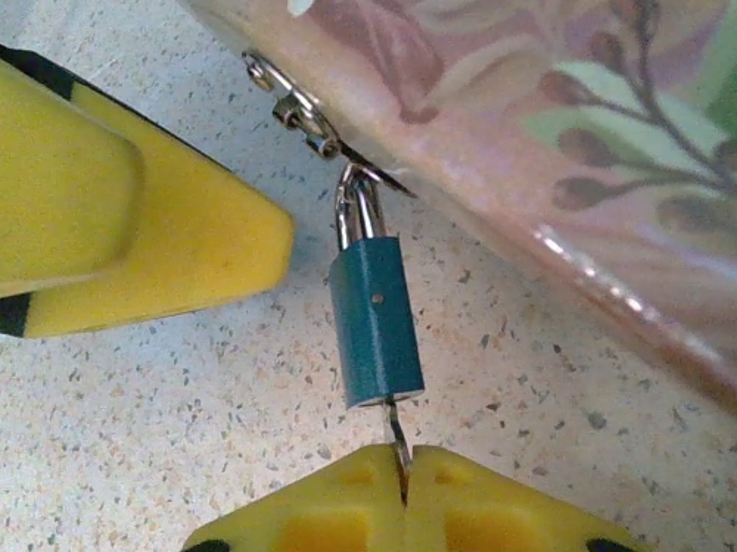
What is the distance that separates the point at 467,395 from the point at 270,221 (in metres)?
0.061

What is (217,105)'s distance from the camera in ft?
0.752

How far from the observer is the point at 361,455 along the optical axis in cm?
8.7

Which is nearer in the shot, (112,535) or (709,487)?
(709,487)

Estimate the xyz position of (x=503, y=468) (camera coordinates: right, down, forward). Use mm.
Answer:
(30, 42, 126)

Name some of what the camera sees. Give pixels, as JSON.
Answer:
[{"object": "key", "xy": [392, 423]}]

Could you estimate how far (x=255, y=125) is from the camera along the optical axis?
0.692ft

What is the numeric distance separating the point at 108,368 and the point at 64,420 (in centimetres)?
2.9

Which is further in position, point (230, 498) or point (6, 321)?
point (230, 498)

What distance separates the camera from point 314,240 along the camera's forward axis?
17.8 centimetres

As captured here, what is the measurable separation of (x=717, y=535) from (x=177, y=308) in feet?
0.368

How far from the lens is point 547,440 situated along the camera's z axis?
12.2cm

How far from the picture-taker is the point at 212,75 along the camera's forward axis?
23.7 centimetres

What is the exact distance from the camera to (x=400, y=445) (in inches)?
3.50

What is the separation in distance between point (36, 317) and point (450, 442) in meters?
0.097

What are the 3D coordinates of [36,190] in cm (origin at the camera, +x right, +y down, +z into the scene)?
(-3.3, -0.8, 5.8)

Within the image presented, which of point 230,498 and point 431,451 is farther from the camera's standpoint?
point 230,498

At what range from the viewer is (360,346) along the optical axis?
0.285ft
